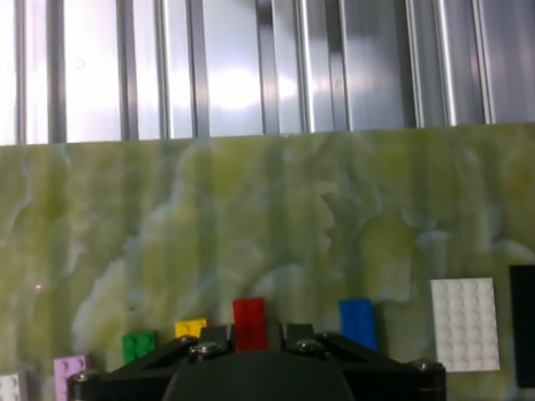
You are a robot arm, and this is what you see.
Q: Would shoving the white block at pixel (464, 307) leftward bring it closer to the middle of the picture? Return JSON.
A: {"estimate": "yes"}
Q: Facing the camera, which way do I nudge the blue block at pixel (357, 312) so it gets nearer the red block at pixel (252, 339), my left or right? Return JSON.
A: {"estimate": "right"}
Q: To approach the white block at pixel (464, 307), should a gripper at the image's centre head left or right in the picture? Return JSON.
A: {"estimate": "right"}
